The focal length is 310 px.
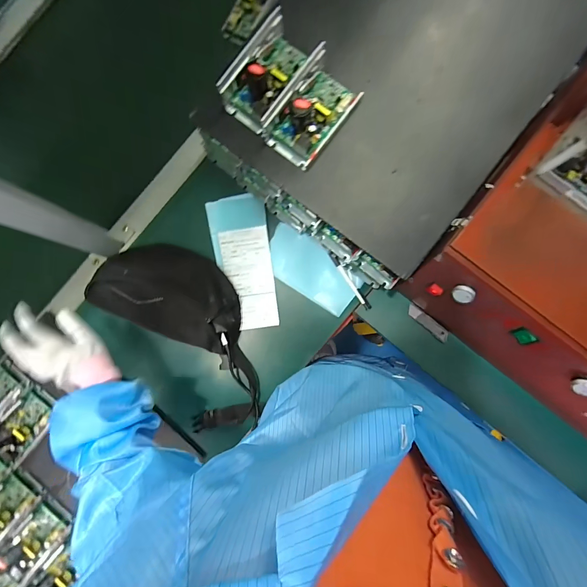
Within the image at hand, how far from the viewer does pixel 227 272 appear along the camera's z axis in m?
0.570

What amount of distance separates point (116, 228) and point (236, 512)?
0.538 m

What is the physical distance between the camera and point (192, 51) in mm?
592

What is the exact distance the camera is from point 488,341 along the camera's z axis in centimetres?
49.0

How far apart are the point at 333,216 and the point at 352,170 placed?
0.235 ft

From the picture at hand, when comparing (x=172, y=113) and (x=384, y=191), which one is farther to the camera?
(x=172, y=113)

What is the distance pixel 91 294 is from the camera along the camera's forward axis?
1.807 feet

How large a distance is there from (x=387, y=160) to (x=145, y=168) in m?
0.427

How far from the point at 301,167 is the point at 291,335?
0.277 metres

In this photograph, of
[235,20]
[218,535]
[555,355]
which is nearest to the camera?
[218,535]

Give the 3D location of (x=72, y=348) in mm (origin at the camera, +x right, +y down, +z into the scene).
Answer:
(-306, 76, 421)

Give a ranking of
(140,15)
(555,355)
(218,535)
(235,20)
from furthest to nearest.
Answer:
1. (235,20)
2. (140,15)
3. (555,355)
4. (218,535)

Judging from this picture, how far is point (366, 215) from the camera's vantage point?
44.3cm

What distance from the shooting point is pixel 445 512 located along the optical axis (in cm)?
20.5

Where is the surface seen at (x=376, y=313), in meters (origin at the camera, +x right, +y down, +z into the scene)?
(0.146, 0.036, 0.547)

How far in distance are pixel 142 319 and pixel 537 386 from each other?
26.16 inches

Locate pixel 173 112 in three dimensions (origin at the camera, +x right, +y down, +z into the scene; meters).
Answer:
(-0.225, -0.339, 0.595)

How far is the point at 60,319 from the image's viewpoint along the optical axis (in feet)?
1.401

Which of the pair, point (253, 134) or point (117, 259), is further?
point (117, 259)

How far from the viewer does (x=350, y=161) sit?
1.492 ft

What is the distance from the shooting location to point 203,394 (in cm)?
57.2

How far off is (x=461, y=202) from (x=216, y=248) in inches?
15.63

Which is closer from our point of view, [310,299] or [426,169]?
[426,169]
